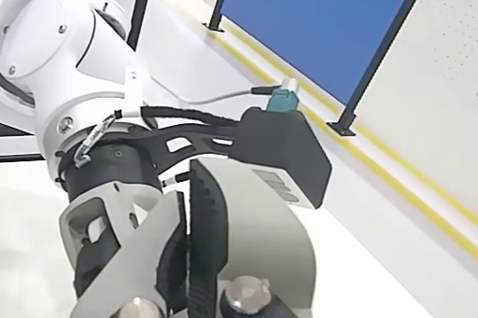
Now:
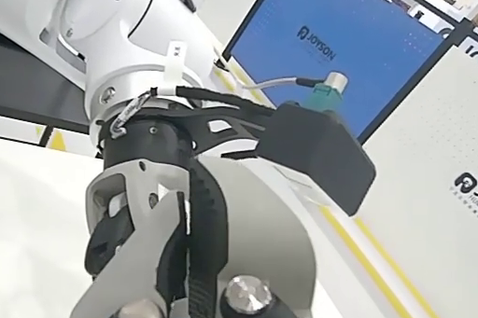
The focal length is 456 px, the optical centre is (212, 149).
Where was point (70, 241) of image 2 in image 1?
hidden
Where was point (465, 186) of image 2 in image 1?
out of view
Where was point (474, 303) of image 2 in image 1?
out of view
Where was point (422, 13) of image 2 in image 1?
out of view
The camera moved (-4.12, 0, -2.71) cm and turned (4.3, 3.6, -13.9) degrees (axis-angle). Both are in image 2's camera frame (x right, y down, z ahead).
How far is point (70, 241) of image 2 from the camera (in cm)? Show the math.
Same point in image 1: hidden, so can't triangulate
Depth: about 46.7 cm
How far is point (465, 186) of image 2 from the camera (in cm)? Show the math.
Same point in image 1: out of view, so can't triangulate
Depth: about 160.3 cm
